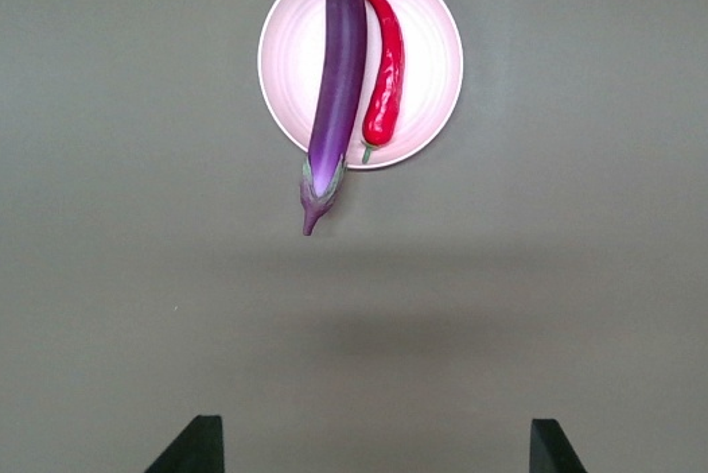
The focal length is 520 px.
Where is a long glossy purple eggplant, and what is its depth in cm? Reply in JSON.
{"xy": [346, 10], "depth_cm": 47.5}
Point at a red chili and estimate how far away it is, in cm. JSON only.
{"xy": [378, 123], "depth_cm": 51.1}
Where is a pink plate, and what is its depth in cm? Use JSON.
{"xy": [292, 35], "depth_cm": 51.0}
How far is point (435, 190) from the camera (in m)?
0.543
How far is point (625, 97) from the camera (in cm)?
52.8
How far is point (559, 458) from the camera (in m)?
0.124
